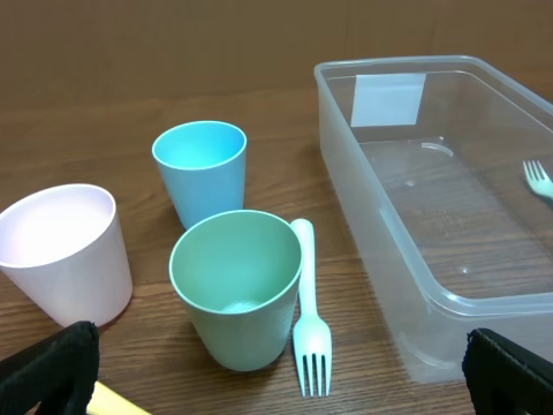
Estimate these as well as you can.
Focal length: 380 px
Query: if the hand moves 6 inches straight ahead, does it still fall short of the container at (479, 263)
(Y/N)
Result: Y
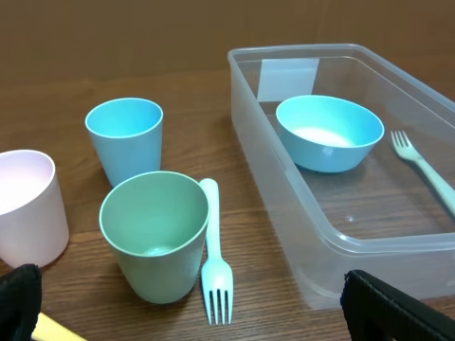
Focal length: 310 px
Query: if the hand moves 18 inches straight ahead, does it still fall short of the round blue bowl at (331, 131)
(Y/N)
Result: N
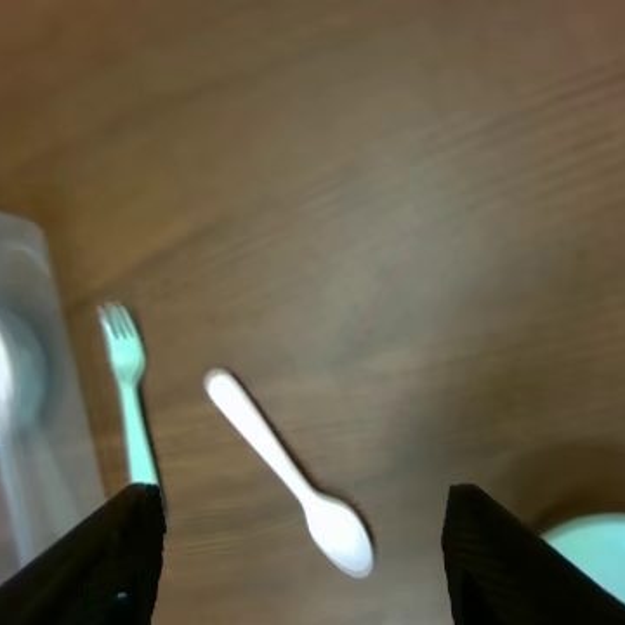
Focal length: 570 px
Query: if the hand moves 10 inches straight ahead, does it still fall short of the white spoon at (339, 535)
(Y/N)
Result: N
